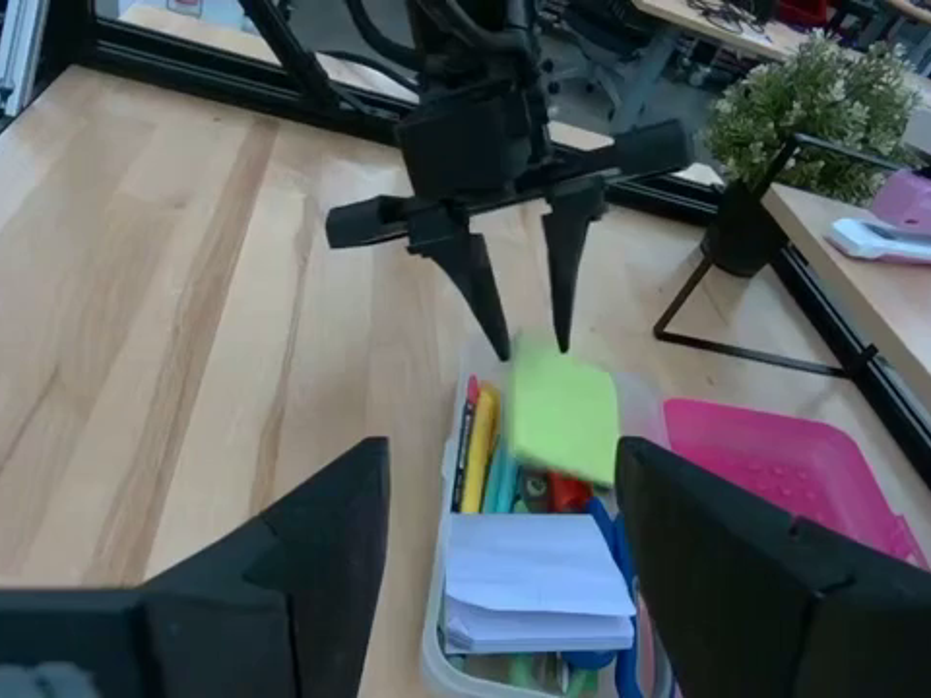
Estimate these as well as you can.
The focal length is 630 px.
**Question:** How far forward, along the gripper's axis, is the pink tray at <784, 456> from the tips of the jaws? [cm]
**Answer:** about 27.9 cm

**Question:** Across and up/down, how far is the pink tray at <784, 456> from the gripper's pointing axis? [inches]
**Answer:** right: 8.9 in and down: 6.4 in

